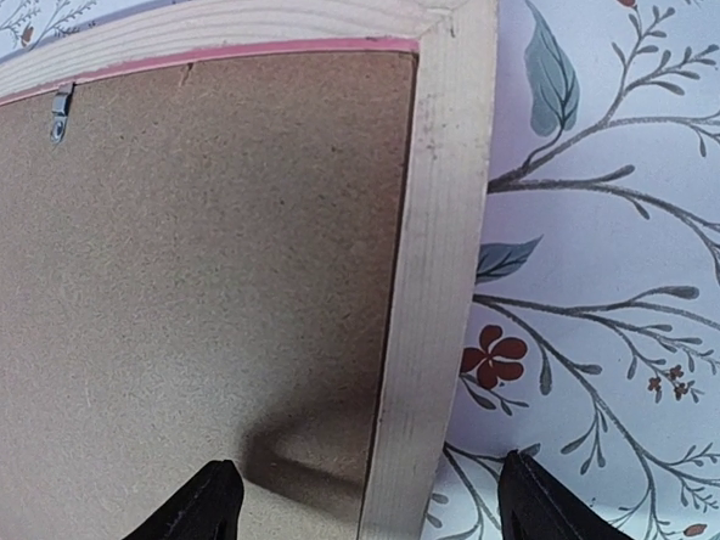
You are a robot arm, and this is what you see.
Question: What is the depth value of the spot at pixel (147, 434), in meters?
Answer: around 0.112 m

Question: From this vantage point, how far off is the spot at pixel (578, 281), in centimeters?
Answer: around 8.5 cm

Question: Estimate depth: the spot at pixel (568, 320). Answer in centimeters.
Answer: around 8.6 cm

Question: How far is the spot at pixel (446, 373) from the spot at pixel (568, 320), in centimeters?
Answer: around 3.1 cm

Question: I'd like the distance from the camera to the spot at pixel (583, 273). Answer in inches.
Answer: around 3.3 in

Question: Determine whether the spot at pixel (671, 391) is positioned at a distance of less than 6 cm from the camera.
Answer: nope

